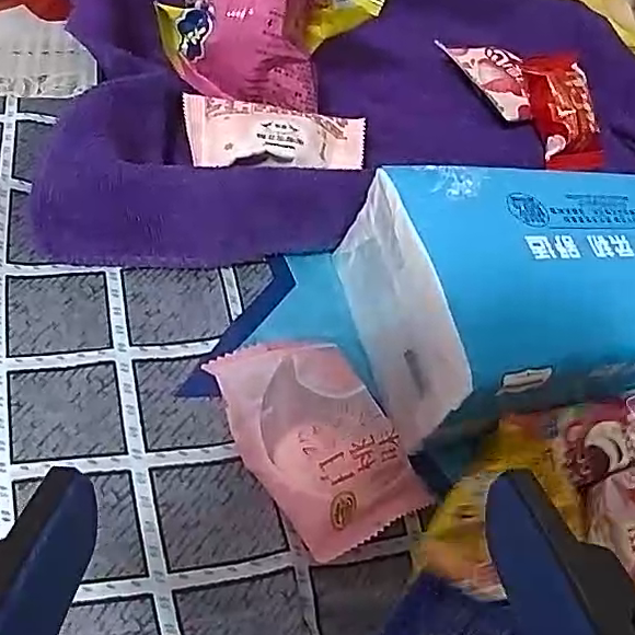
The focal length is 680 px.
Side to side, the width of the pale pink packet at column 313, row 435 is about 4.3 cm.
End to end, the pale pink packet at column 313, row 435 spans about 6.8 cm.
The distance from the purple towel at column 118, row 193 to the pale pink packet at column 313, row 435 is 10.4 cm.
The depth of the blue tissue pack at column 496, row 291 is 19.8 cm.
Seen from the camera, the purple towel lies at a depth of 22.4 cm.
